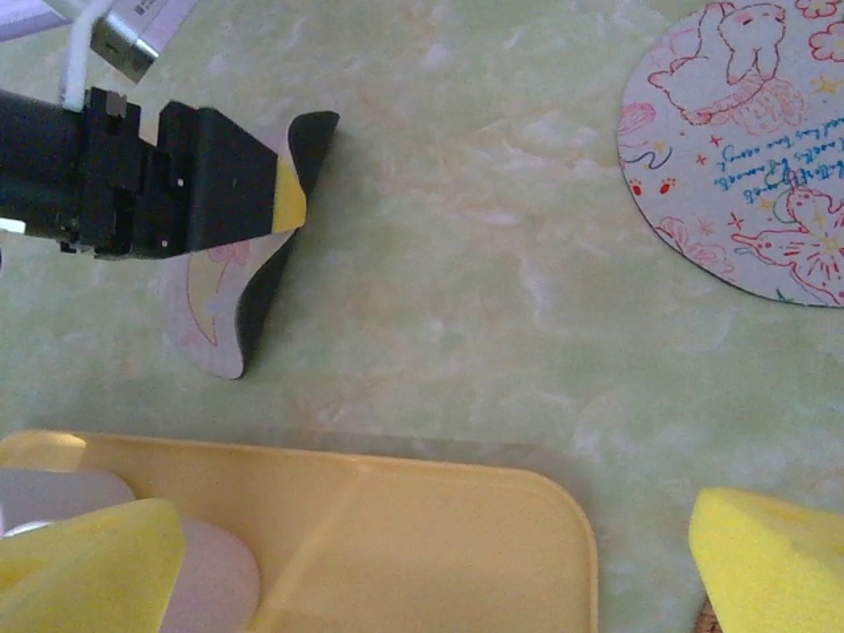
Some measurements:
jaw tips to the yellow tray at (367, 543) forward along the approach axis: 4 inches
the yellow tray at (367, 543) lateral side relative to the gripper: left
